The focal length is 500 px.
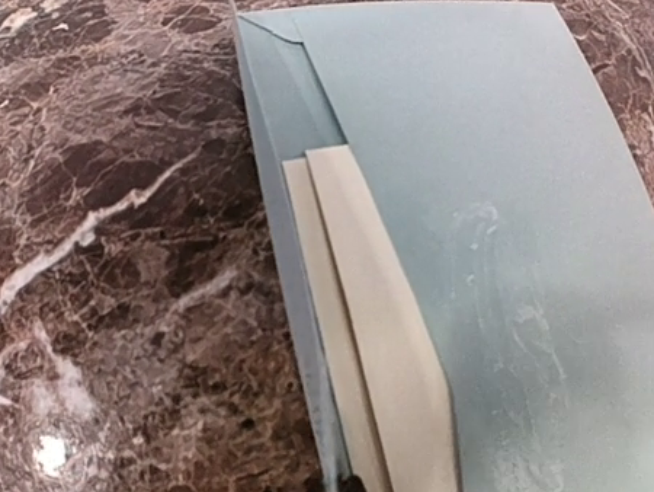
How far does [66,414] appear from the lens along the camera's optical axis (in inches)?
4.04

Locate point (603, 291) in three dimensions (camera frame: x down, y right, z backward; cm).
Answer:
(1.3, 7.5, -12.1)

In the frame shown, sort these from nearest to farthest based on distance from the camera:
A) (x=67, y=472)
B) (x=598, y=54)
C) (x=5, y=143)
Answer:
(x=67, y=472), (x=5, y=143), (x=598, y=54)

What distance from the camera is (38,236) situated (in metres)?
0.12

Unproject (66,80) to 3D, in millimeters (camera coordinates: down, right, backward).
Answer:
(-52, -83, -138)

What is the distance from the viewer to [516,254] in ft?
0.40

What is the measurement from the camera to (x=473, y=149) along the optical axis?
0.434ft

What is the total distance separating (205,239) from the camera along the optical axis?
0.12 metres

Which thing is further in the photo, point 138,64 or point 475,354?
point 138,64

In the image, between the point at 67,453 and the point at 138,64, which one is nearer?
the point at 67,453

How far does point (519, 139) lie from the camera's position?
0.14 m

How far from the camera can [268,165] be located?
0.417ft

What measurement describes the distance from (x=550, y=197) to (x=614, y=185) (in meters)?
0.03

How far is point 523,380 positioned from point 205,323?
0.08 m

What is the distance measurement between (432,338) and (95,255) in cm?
8.5

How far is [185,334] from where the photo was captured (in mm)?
113

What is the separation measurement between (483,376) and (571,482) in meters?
0.04

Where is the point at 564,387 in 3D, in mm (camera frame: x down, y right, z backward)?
(35, 58, -110)

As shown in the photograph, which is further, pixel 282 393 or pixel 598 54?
pixel 598 54

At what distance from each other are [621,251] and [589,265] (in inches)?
0.55

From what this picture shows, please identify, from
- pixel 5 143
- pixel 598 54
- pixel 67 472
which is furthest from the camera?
pixel 598 54

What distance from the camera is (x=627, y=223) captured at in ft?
0.43
